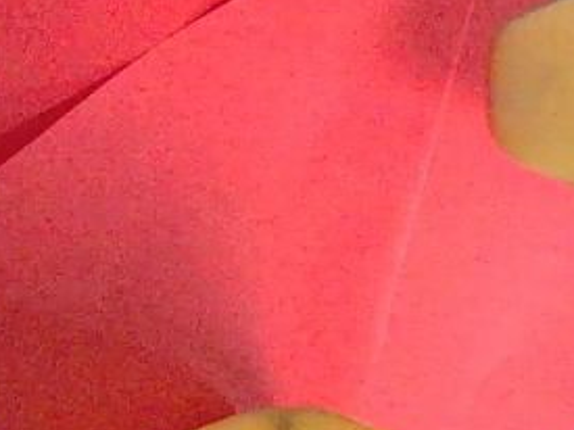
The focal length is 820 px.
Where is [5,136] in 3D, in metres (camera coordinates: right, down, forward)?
(-0.025, -0.007, 0.071)

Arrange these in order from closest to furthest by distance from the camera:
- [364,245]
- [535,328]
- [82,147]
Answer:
1. [82,147]
2. [364,245]
3. [535,328]

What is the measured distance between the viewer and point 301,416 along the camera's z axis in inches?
3.50

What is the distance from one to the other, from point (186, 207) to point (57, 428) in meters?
0.024

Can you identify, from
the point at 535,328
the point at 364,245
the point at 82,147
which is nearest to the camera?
the point at 82,147

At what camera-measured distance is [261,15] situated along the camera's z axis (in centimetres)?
8.6

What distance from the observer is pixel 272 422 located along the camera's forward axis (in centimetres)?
8.7

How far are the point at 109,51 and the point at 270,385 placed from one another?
1.69 inches

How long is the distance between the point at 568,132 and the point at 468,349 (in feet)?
0.155

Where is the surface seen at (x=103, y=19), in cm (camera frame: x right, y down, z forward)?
(-1.7, -1.8, 7.4)

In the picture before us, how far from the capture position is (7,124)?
0.070 metres

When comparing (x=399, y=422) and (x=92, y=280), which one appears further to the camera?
(x=399, y=422)

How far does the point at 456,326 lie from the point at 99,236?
5.9 cm

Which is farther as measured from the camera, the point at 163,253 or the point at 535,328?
the point at 535,328

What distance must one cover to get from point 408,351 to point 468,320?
0.044 feet

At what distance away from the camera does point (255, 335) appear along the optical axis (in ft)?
0.306

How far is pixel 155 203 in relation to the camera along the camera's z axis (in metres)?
0.082

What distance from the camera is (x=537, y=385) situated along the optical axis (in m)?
0.135

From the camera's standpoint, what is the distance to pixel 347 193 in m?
0.099

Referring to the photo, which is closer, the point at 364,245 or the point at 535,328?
the point at 364,245

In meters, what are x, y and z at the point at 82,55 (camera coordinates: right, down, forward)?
(-0.019, -0.015, 0.074)

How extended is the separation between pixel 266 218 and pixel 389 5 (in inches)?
1.20

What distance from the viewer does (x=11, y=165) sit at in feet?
0.234
